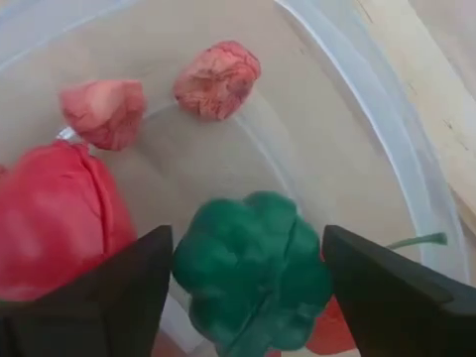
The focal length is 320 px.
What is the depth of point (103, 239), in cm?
8.8
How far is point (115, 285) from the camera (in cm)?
6.5
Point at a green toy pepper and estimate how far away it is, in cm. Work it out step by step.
Position in the image: (250, 271)
Opposite edges: (191, 295), (319, 253)
Size in the image = √((319 - 191)² + (295 - 253)²) = 135 px
True size ≈ 4.4 cm
Distance = focal length × true size / size in the image = 320 × 4.4 / 135 = 10.4 cm
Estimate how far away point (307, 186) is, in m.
0.153
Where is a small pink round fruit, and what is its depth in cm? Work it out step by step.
Position in the image: (215, 80)
Opposite edges: (189, 110), (248, 51)
Size in the image = √((248 - 189)² + (110 - 51)²) = 83 px
True size ≈ 2.8 cm
Distance = focal length × true size / size in the image = 320 × 2.8 / 83 = 10.8 cm
